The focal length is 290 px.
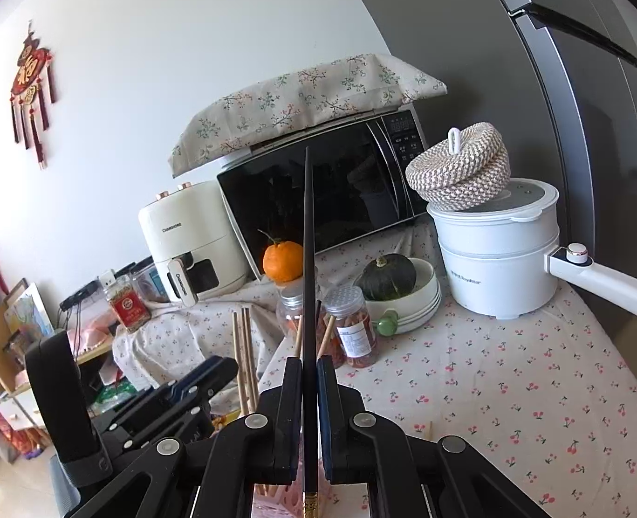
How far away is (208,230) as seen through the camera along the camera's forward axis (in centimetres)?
65.3

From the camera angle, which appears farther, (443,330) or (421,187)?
(443,330)

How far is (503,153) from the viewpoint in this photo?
0.325m

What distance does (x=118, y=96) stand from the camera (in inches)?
28.82

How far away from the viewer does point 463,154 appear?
337 millimetres

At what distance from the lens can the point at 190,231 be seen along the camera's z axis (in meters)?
0.631

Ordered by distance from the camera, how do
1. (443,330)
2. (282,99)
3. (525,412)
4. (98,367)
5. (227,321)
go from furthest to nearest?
(98,367) → (227,321) → (282,99) → (443,330) → (525,412)

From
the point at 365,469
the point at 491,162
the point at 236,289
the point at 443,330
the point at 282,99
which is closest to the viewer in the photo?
the point at 365,469

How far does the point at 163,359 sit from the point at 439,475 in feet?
2.481

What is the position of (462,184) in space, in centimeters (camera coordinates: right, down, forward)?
(19.3, -10.4, 34.6)

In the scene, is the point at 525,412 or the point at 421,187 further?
the point at 421,187

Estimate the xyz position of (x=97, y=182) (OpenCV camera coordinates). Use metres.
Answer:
(-0.798, -0.310, 0.797)

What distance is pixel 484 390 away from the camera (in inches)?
11.43

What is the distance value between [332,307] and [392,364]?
129 millimetres

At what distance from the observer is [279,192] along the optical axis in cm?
57.8

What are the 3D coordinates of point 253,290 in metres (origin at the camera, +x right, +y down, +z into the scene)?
(-0.152, 0.073, 0.662)

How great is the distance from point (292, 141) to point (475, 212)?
1.225 ft

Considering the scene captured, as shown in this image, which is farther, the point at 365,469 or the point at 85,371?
the point at 85,371

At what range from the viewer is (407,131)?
0.566 m

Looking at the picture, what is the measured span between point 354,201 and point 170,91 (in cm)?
74.7

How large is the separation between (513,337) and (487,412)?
142 mm

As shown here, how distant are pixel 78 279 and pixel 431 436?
4.125 feet

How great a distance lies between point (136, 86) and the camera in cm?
73.5
